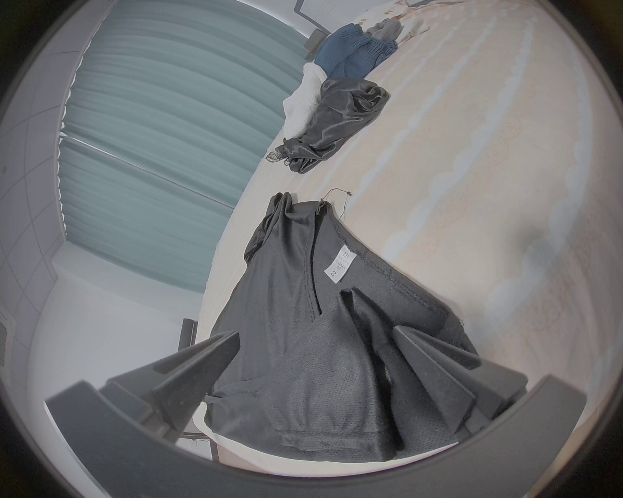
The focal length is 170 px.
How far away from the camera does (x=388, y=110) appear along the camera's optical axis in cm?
17.2

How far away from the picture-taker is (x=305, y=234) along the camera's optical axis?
0.22 m

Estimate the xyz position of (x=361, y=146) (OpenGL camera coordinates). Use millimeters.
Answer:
(65, 134, -194)

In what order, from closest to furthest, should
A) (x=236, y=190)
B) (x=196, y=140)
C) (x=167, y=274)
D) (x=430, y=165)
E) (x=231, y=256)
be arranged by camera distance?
(x=430, y=165) < (x=231, y=256) < (x=196, y=140) < (x=236, y=190) < (x=167, y=274)

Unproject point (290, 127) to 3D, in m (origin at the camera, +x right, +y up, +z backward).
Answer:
(-0.041, 0.245, -0.291)

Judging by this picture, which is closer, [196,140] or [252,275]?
[252,275]

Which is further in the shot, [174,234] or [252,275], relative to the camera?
[174,234]

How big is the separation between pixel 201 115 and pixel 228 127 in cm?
26.3

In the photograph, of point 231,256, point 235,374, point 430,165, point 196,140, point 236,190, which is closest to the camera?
point 430,165

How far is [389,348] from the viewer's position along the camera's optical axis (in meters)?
0.09

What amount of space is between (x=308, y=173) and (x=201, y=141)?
58.91 inches

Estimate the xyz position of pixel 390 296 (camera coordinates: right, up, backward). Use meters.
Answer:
(0.053, -0.031, -0.104)

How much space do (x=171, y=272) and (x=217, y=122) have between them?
199.5cm

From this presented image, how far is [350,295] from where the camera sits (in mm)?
131

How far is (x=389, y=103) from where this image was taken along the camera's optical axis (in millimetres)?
174

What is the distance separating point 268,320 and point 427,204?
0.738 ft

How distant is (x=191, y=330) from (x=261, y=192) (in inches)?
93.99

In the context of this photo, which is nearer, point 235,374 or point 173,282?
point 235,374

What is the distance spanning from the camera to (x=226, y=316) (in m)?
0.40

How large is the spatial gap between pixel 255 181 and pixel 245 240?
1.718 ft

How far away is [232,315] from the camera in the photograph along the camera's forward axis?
358 millimetres

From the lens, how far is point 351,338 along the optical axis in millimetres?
109

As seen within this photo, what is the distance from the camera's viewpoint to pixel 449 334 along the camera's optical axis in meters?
0.07
